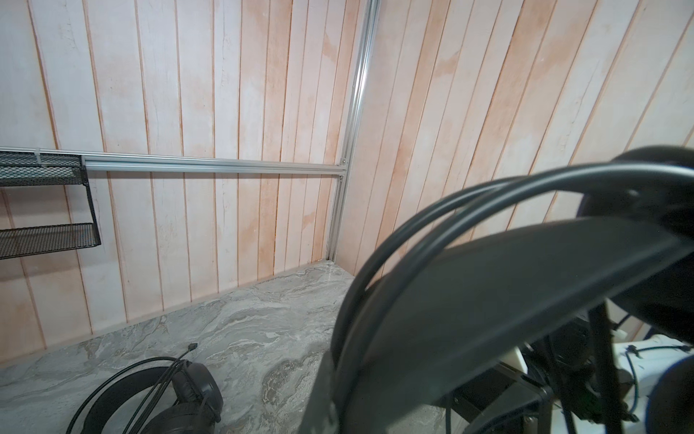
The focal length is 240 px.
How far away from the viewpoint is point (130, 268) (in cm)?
60.3

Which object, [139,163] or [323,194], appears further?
[323,194]

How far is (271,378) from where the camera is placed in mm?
539

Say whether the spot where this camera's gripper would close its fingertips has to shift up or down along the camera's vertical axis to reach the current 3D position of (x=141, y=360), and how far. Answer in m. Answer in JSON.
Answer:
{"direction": "down", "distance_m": 0.225}

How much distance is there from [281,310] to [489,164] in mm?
719

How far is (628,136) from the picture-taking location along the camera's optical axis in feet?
1.668

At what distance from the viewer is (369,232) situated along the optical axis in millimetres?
981

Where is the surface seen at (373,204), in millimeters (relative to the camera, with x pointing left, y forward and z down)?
(-131, 951, -68)

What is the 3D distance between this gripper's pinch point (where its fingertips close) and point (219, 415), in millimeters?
460

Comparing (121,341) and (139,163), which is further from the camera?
(121,341)

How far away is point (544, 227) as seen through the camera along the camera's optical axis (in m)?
0.069

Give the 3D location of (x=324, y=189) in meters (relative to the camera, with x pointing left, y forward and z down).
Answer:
(0.065, 0.987, -0.129)

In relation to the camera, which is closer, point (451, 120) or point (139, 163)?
point (139, 163)

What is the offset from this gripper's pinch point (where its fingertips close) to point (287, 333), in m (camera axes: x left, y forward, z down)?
(0.140, 0.568, 0.227)

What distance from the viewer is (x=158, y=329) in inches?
23.69

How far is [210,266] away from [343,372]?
0.794 metres

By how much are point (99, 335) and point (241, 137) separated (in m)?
0.571

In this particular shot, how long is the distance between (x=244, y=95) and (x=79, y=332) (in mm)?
668

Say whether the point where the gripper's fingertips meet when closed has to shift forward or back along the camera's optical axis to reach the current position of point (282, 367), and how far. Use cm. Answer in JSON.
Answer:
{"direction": "forward", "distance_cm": 47.4}

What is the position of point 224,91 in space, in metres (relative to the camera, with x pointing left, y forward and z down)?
(0.301, 0.634, -0.321)

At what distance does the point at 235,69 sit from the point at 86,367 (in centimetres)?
70.7

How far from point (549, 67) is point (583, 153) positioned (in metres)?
0.205

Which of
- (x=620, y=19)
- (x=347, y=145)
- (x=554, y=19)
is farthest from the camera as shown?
(x=347, y=145)

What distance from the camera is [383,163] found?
2.943 feet

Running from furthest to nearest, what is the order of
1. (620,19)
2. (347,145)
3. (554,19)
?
1. (347,145)
2. (554,19)
3. (620,19)

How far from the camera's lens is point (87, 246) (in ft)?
1.364

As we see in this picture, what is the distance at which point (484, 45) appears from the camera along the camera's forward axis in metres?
0.650
